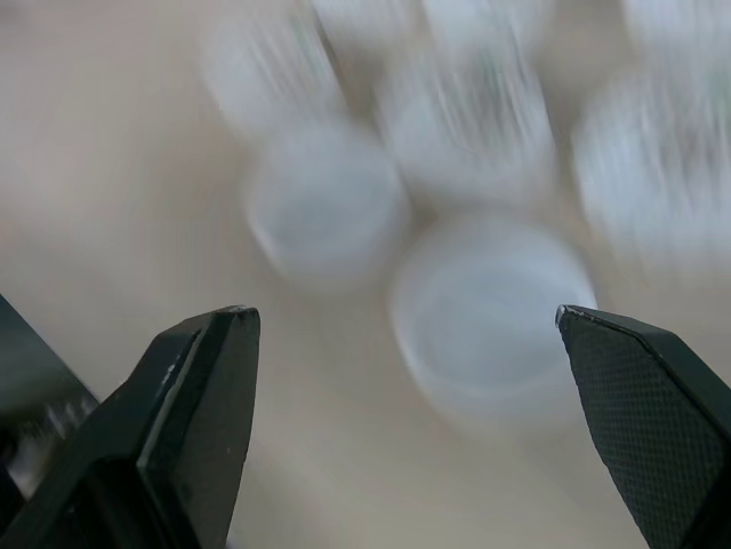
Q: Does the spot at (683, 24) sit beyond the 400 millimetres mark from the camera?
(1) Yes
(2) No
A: 2
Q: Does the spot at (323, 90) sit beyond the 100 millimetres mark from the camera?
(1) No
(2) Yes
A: 2
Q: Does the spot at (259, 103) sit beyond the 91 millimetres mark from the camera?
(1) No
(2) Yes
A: 2
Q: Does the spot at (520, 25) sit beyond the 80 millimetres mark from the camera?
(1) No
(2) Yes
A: 2
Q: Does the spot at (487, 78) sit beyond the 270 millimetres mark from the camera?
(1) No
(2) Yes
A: 1
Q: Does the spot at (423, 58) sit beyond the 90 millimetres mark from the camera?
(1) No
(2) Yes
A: 2
